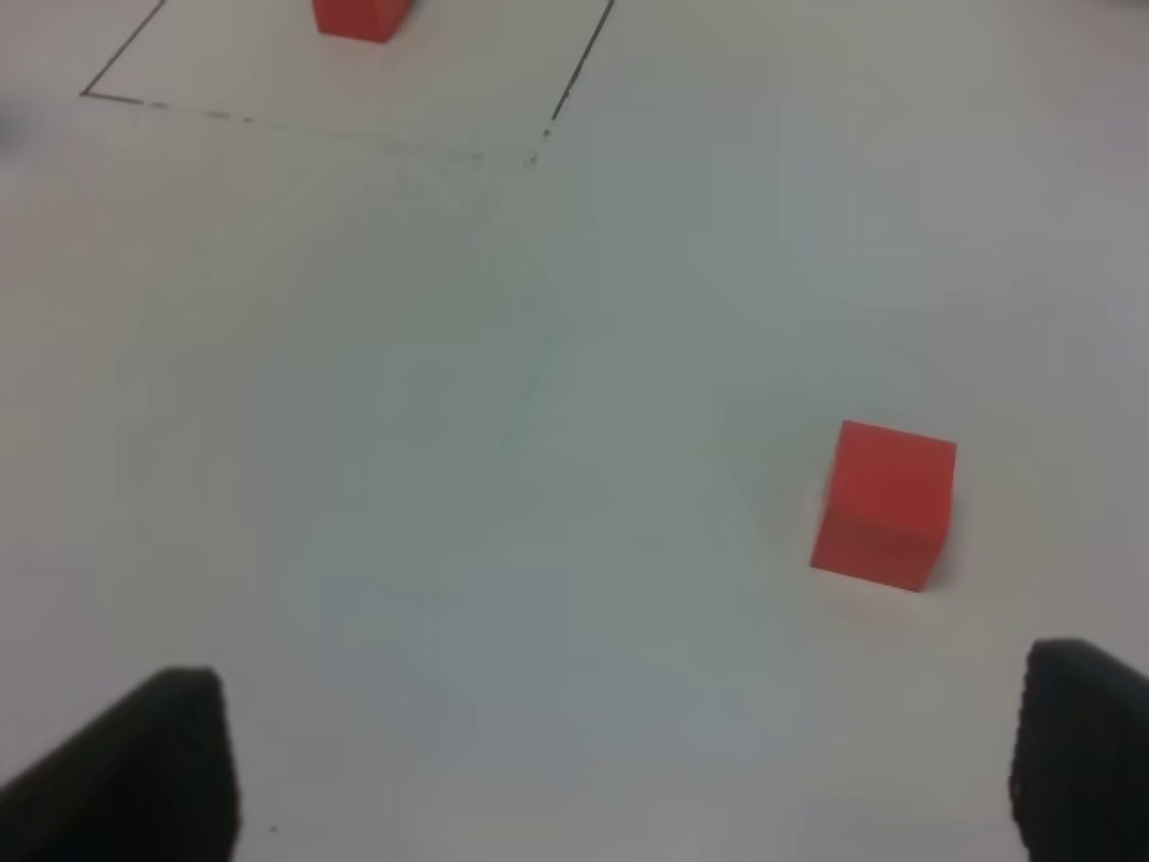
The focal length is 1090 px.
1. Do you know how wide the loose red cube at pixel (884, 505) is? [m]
~0.041 meters.
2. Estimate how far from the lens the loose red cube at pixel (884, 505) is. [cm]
~37.6 centimeters.
